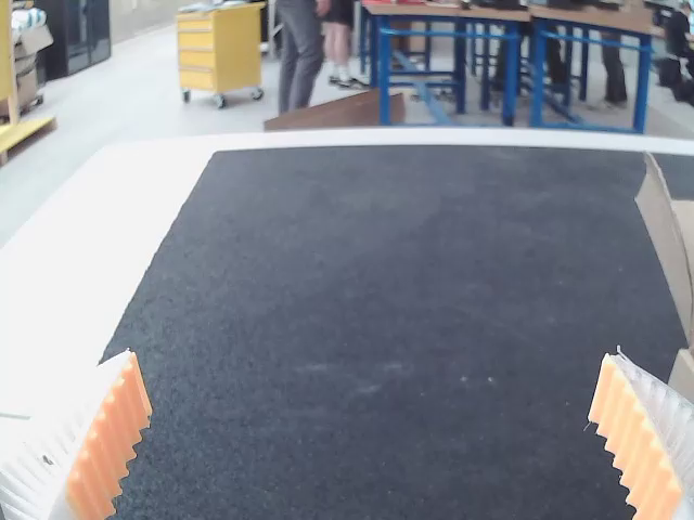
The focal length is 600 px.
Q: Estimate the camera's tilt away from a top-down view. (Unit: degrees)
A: 63
